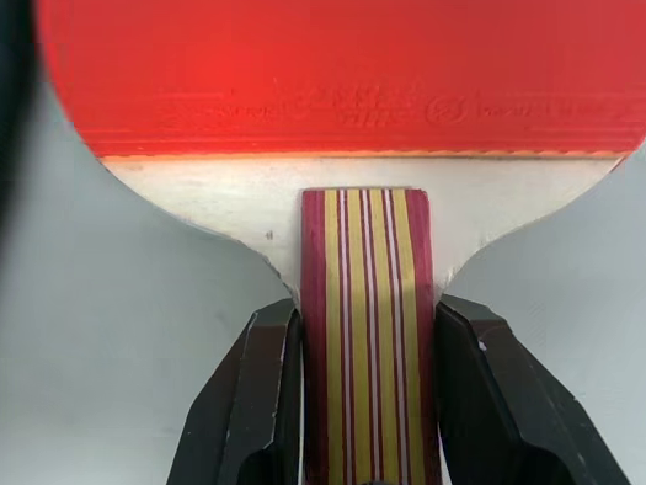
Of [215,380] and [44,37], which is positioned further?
[44,37]

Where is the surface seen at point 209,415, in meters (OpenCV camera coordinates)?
(-0.015, 0.023, 0.063)

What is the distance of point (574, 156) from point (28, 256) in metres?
0.138

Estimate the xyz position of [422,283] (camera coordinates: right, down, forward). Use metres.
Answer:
(0.018, 0.008, 0.089)

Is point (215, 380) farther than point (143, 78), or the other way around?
point (143, 78)

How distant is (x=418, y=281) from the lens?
0.089m

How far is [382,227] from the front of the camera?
0.093 m

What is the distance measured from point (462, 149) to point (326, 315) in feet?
0.152

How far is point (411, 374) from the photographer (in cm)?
8.3

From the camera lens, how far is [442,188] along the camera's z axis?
0.100 meters

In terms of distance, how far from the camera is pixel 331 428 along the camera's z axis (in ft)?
0.262

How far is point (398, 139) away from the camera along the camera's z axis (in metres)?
0.102

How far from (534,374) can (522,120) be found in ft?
0.194

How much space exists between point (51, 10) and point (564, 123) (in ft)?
0.368

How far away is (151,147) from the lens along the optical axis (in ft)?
0.332

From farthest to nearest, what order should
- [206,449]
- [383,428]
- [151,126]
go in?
[151,126] > [383,428] > [206,449]

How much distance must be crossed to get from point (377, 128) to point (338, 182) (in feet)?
0.047

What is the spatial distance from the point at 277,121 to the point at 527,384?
6.8cm

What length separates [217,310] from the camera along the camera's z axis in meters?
0.127

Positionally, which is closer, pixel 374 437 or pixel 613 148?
pixel 374 437

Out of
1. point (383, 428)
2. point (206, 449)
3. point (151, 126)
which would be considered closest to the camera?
point (206, 449)

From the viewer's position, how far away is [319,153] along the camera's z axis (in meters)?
0.101

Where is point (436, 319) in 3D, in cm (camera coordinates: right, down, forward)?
(2.1, 1.4, 8.9)
